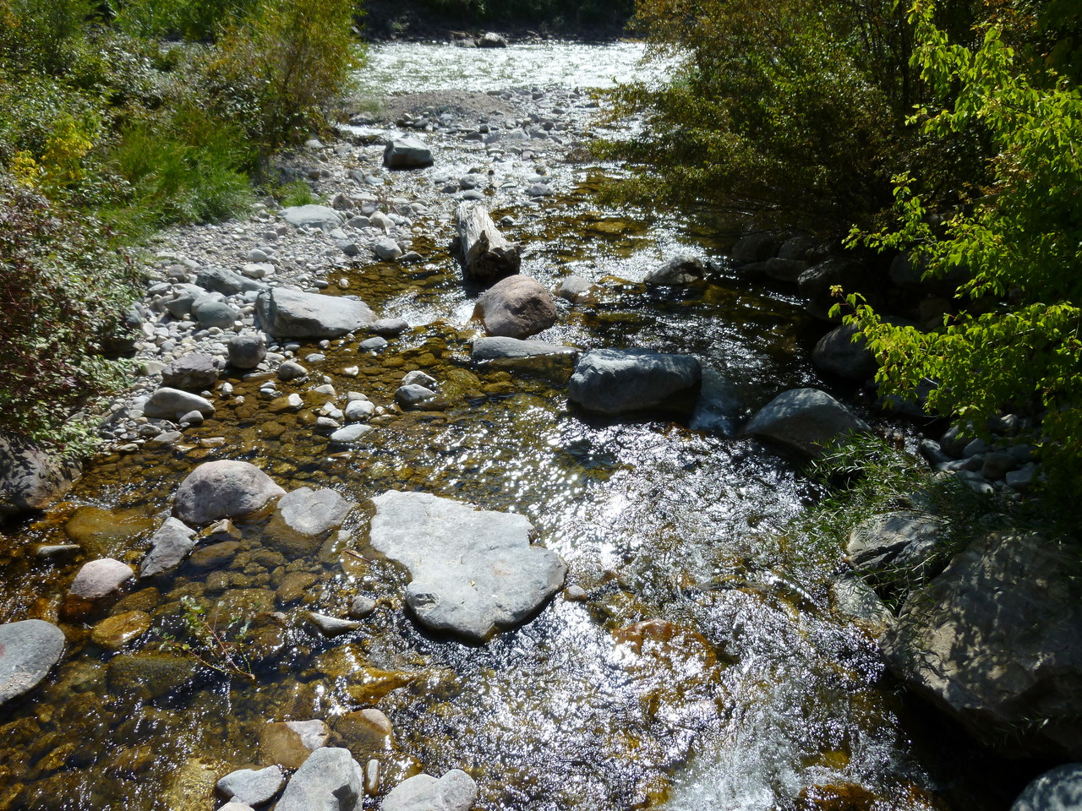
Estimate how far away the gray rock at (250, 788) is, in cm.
347.6
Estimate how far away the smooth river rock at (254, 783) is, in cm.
347.6
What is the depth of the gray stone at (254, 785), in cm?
347.6
